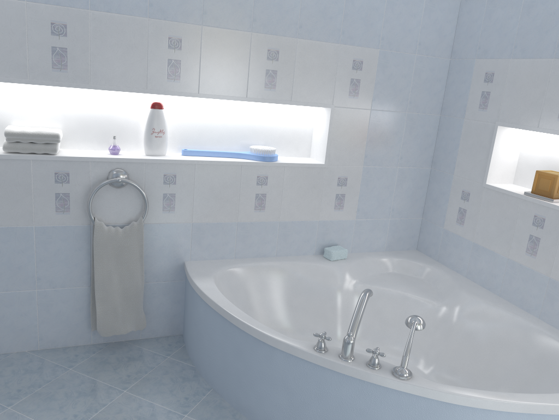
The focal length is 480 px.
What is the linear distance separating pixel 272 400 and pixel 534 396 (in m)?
0.99

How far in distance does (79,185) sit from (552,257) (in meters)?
2.29

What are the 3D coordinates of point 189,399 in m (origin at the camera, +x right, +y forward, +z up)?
(-0.41, 2.22, -0.87)

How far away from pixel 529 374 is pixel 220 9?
226cm

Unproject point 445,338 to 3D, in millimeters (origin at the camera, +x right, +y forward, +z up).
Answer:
(873, 2544, -675)

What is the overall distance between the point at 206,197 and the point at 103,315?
0.80 m

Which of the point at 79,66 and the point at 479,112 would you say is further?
the point at 479,112

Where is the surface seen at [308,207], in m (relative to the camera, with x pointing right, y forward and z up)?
(0.17, 2.84, 0.01)

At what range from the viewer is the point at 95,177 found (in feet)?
7.73

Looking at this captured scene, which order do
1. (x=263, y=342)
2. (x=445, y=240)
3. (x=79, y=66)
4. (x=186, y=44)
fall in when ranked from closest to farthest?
(x=263, y=342) < (x=79, y=66) < (x=186, y=44) < (x=445, y=240)

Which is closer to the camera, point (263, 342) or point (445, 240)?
point (263, 342)

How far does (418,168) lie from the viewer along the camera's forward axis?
3050 millimetres

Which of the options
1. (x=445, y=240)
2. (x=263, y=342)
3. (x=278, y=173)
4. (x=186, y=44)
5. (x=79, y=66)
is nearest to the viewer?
(x=263, y=342)

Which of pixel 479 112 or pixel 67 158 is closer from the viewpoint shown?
pixel 67 158

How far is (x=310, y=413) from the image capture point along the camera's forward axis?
194 cm

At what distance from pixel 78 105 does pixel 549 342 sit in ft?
8.24

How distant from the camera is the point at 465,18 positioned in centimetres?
279

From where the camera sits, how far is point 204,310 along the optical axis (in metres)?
2.33

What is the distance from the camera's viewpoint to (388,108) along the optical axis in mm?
2852

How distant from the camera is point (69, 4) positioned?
6.95ft

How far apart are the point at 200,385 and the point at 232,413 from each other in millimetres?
246

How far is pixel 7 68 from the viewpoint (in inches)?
82.6

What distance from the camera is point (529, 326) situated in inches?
91.2
